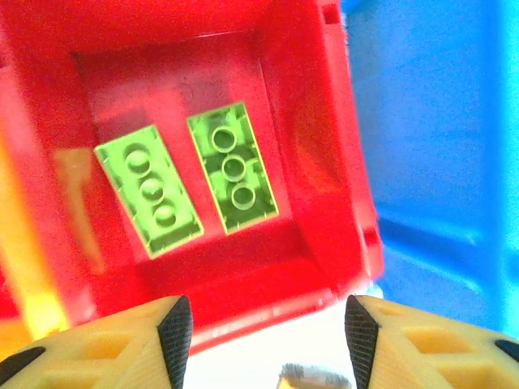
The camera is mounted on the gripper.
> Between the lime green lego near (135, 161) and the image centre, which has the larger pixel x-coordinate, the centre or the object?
The centre.
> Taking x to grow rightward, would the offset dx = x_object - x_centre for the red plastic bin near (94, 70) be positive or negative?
Negative.
